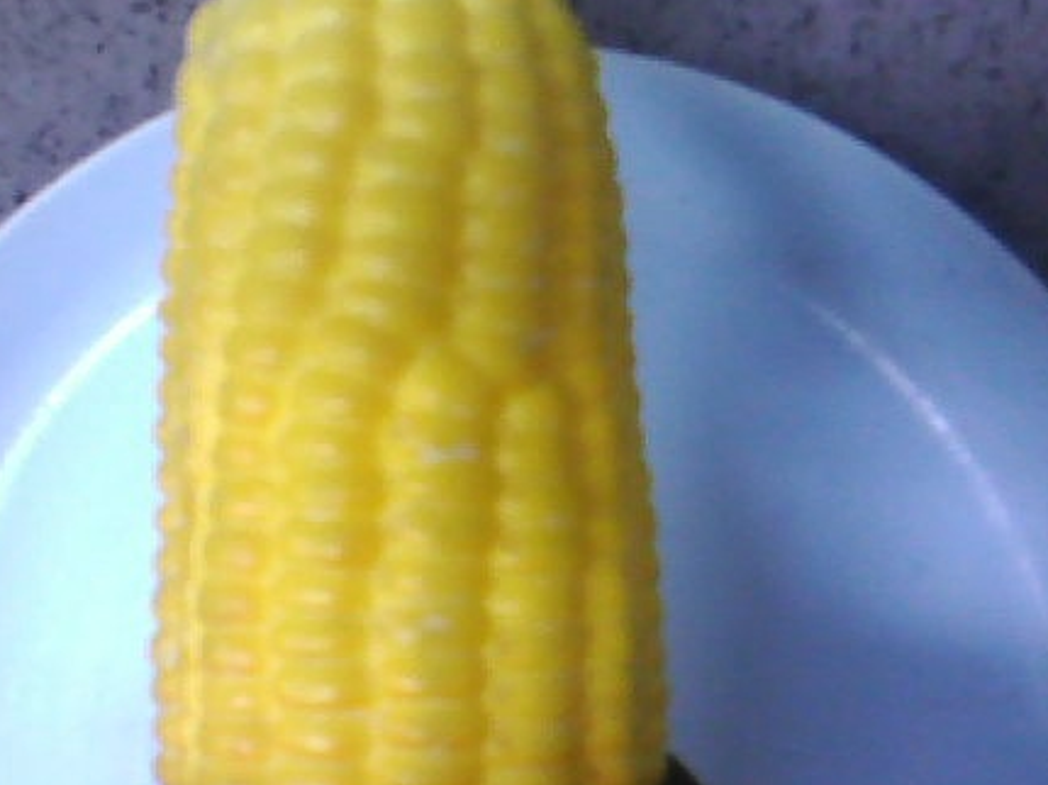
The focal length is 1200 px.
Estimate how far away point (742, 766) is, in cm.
15.3
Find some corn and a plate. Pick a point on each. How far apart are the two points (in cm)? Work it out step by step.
Corn: at (410, 642), depth ≈ 9.0 cm
Plate: at (920, 496), depth ≈ 14.7 cm
Difference in the image plane ≈ 6.4 cm
Depth difference = 14.7 - 9.0 = 5.7 cm
Total distance = sqrt(difference in the image plane^2 + depth difference^2) = sqrt(6.4^2 + 5.7^2) = 8.6 cm
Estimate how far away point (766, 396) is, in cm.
15.4
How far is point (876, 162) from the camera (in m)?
0.137
